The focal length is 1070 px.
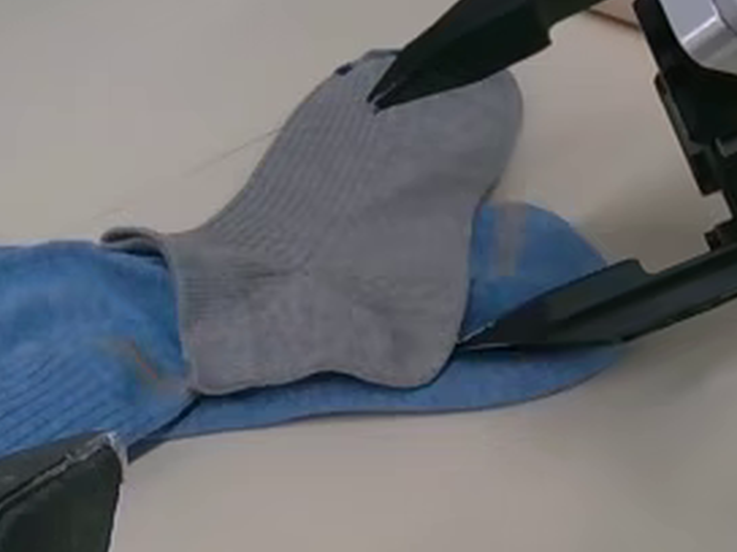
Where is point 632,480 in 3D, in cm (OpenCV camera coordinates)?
(6.1, 4.7, 24.4)

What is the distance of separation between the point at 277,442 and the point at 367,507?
0.03 m

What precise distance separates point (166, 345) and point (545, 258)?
0.348 feet

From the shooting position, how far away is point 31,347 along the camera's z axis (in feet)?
0.87

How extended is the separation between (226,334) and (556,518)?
3.69 inches

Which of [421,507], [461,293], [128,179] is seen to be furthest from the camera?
[128,179]

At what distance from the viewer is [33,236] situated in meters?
0.33

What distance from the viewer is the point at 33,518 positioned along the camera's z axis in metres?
0.08

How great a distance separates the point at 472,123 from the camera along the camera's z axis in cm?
37.2

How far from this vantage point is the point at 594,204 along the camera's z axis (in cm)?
34.2

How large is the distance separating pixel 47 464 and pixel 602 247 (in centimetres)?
25.6

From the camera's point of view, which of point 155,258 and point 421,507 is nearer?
point 421,507

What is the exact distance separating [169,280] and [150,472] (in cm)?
6.0

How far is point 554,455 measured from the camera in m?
0.25

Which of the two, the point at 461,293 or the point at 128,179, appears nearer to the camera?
the point at 461,293

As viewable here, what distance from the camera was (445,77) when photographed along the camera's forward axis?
0.880 ft

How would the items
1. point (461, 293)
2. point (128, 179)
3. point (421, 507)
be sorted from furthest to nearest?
point (128, 179), point (461, 293), point (421, 507)

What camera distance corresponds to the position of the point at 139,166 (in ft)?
1.19

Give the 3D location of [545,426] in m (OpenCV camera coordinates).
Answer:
(0.043, 0.036, 0.259)

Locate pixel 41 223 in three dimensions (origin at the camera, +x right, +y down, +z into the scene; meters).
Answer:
(-0.100, -0.016, 0.333)

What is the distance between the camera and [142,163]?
1.191ft
